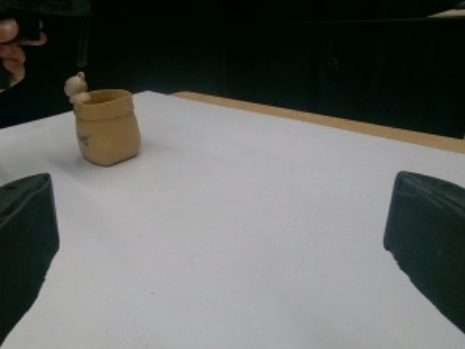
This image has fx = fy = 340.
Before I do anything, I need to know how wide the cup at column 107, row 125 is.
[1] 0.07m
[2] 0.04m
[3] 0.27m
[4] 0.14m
1
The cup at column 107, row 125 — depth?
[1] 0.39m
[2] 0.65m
1
